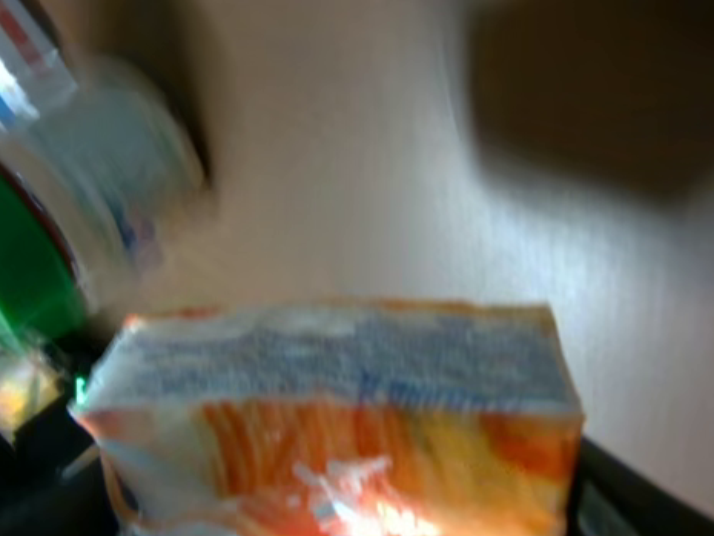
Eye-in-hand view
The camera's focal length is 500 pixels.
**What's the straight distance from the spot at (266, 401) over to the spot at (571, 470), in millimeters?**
Straight line: 41 mm.

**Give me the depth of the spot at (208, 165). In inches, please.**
It's 7.3 in away.

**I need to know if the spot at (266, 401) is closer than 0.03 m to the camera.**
no

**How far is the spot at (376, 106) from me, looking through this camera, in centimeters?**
About 12.9 cm.

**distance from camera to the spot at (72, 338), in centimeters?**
45.7 cm from the camera.

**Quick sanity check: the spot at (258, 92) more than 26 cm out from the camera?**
no

